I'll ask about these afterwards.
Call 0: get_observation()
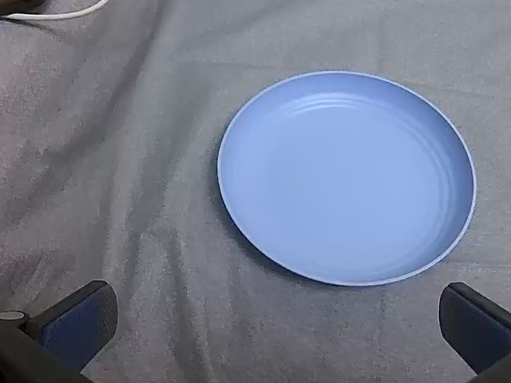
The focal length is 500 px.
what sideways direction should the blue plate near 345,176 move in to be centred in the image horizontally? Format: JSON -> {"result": "left"}
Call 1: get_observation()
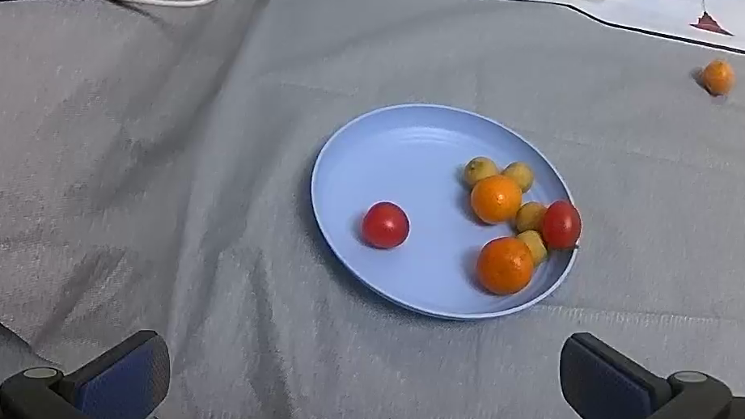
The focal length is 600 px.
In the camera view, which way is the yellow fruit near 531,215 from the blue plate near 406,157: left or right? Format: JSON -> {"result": "right"}
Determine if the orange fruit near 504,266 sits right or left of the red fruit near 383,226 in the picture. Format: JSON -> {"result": "right"}
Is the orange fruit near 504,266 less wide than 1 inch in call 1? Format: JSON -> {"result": false}
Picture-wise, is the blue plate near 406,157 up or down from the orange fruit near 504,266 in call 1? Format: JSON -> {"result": "up"}
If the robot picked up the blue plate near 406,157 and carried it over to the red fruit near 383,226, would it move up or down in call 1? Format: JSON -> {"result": "down"}
